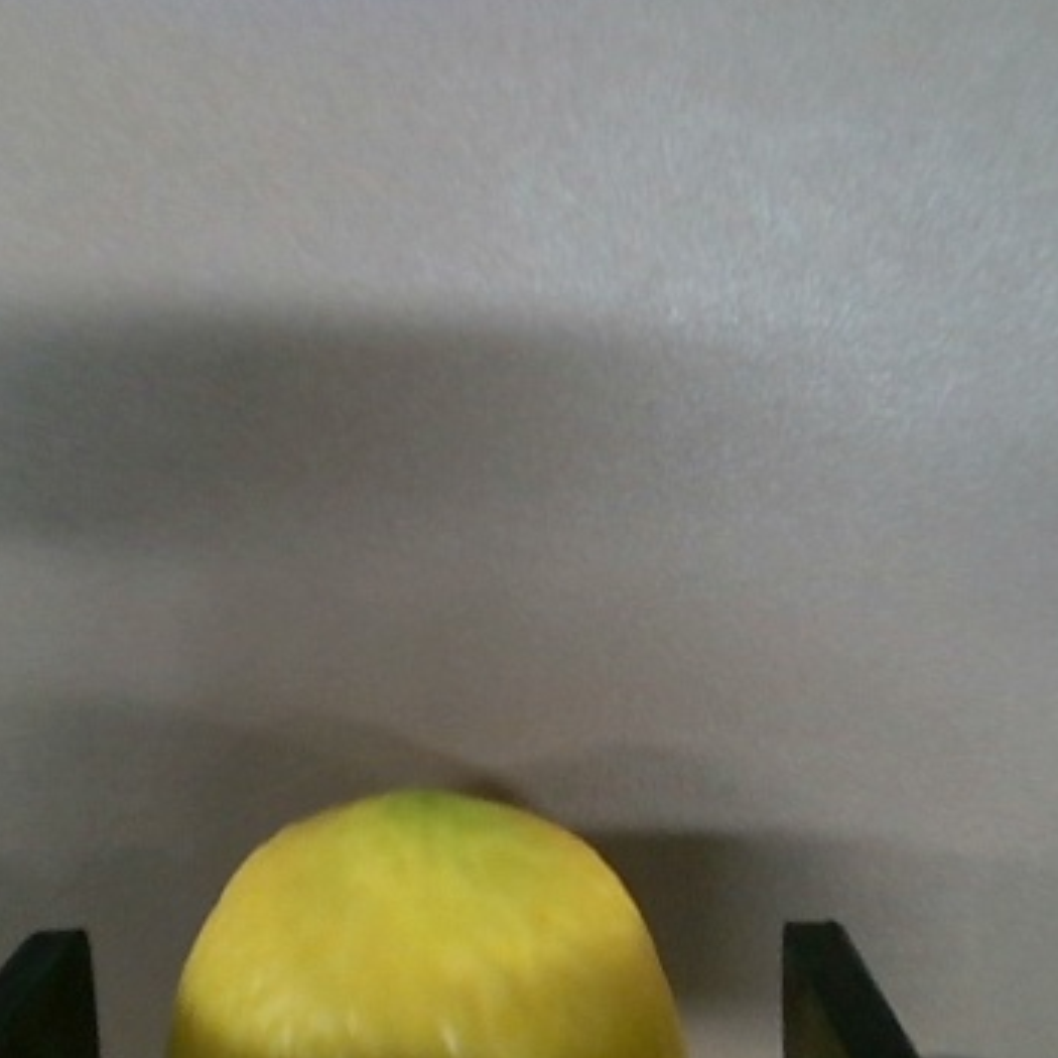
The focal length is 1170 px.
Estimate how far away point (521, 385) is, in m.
0.146
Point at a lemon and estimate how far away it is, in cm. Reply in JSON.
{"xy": [427, 1041], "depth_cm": 11.9}
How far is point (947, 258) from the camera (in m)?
0.144
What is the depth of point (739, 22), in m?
0.141
